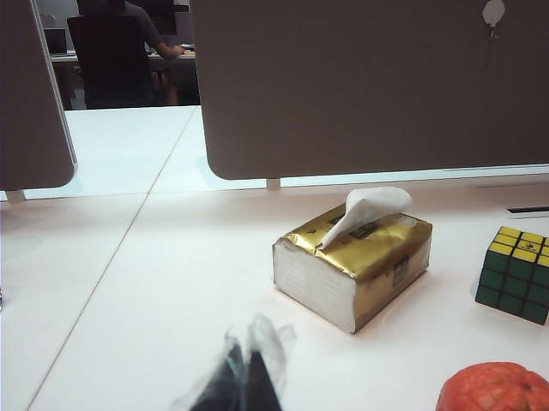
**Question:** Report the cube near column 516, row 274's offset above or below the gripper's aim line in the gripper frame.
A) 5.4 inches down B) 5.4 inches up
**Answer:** A

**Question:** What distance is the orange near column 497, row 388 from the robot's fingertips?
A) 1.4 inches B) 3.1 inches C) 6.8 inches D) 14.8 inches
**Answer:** C

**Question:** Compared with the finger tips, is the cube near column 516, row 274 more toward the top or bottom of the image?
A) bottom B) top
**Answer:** B

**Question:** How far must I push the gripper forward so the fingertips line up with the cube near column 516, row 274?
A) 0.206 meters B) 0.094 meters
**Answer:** A

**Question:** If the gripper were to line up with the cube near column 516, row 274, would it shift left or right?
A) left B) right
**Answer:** B

